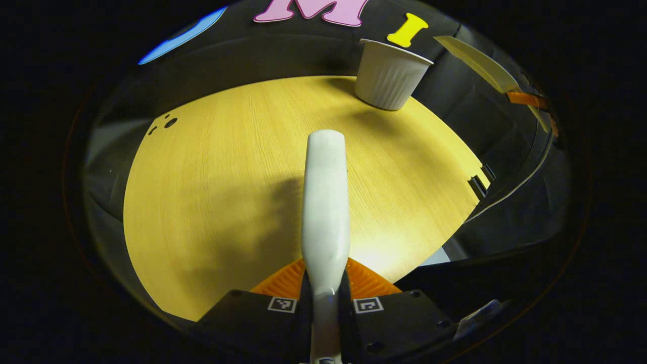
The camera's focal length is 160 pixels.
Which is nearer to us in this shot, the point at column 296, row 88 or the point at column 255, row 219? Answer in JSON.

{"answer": "point at column 255, row 219"}

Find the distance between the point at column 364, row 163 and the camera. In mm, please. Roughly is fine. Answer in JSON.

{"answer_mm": 296}

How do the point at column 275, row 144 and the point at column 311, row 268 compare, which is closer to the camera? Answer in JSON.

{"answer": "point at column 311, row 268"}

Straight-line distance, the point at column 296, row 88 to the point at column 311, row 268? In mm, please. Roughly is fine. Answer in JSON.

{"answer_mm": 532}

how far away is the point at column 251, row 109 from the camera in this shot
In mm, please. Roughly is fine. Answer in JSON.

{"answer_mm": 342}

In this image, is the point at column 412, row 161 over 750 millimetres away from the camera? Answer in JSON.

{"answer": false}

